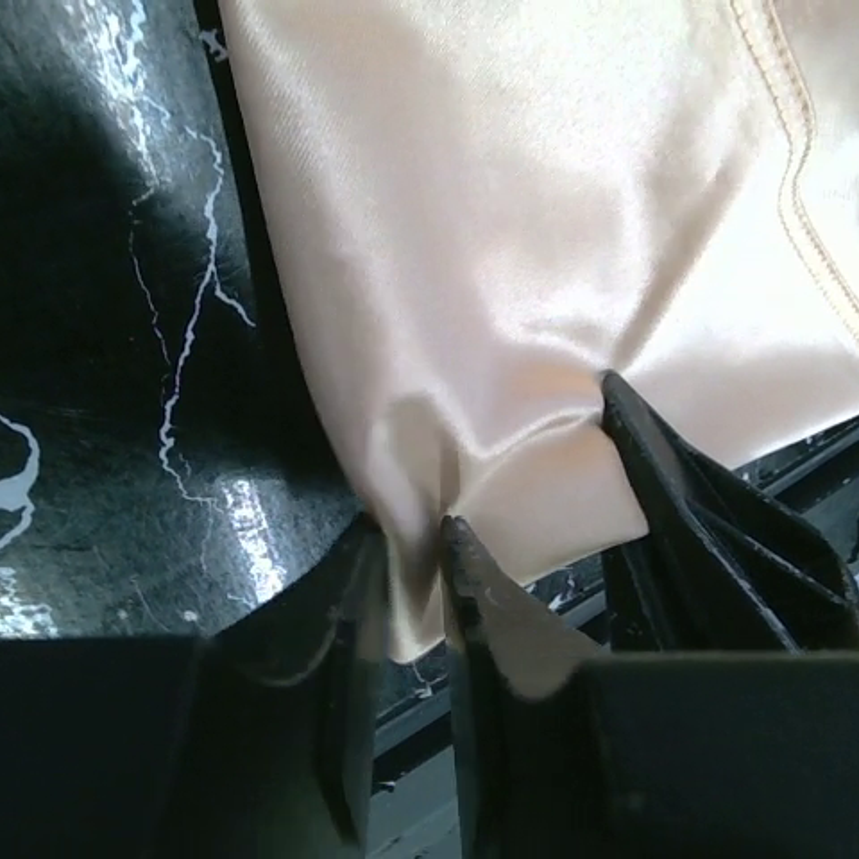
Along the gripper's pointing direction, the cloth seen at (702,197) lies ahead of the fingertips by three inches.
To be in line with the cloth seen at (702,197), the fingertips should slide three inches right.
